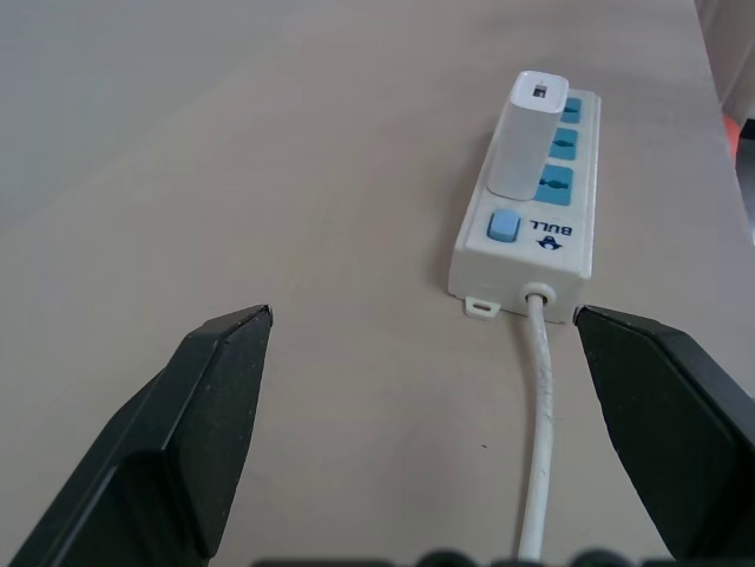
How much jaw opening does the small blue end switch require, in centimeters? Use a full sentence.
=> Edge to edge, the small blue end switch spans 1.2 cm.
